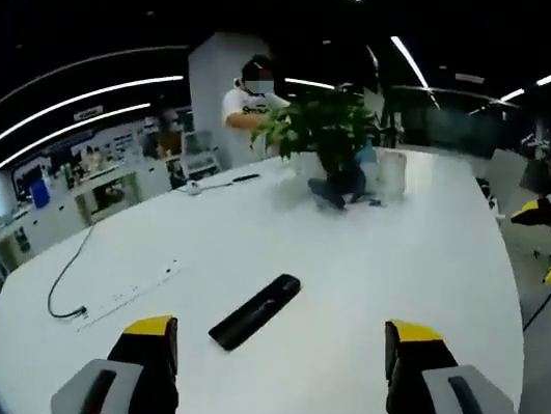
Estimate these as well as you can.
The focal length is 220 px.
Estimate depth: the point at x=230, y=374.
7.4 in.
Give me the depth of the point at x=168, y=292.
12.8 in.
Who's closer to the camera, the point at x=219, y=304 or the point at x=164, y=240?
The point at x=219, y=304.
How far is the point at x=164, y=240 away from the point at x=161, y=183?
84.2 in.
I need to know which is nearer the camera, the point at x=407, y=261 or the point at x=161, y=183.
The point at x=407, y=261.
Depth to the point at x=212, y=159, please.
105.7 in.
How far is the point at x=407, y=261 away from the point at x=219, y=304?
12.4 in.
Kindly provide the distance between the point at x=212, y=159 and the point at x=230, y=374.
107.3 in.
